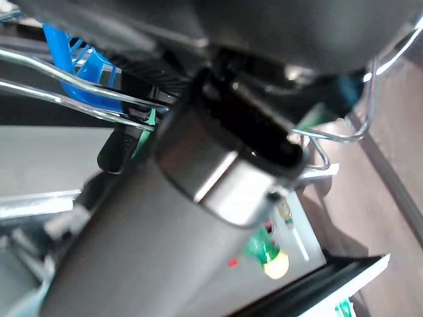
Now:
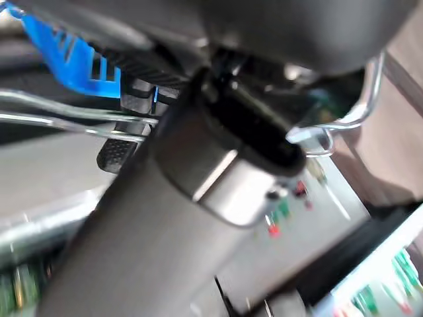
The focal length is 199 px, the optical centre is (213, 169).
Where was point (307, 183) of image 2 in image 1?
[275, 222]
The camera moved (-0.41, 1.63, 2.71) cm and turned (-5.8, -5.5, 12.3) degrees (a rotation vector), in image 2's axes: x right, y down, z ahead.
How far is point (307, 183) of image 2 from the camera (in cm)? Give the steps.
Same point in image 1: (275, 222)
Lens distortion: small
Without the rotation = (275, 222) rotated by (5.8, 5.5, -12.3) degrees = (303, 186)
Shift in x = 303 - 307 = -4 px, too small to triangulate
Estimated depth ~ 85.7 cm
